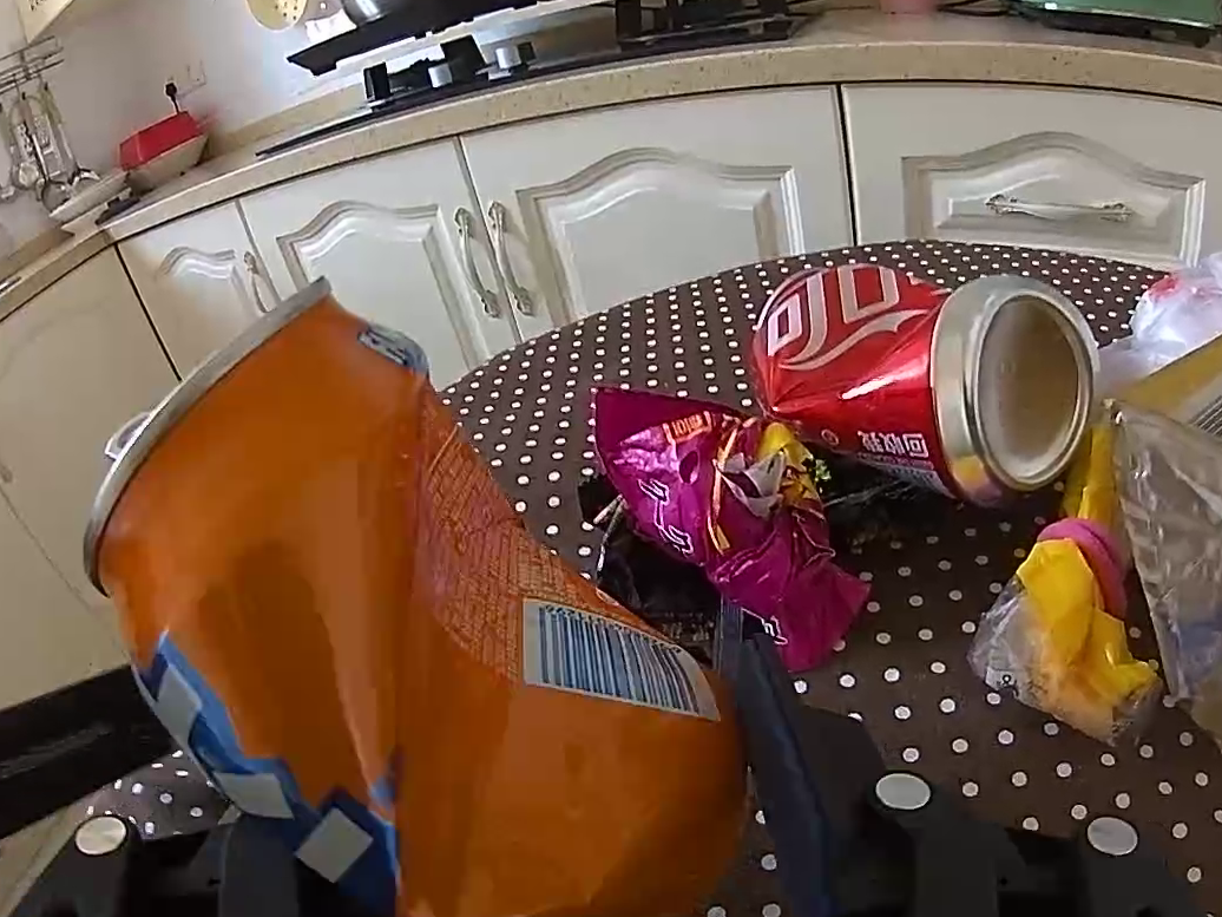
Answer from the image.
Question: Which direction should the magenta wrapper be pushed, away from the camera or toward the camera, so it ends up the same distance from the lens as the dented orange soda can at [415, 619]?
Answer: toward the camera

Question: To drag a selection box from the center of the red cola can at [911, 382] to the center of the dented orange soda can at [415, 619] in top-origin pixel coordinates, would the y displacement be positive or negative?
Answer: positive

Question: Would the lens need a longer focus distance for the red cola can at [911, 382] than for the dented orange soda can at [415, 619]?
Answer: yes

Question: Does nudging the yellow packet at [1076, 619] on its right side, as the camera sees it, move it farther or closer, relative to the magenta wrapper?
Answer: closer

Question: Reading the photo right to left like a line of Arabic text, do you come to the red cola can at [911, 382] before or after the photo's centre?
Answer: before

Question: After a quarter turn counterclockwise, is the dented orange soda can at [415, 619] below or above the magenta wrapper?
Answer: below

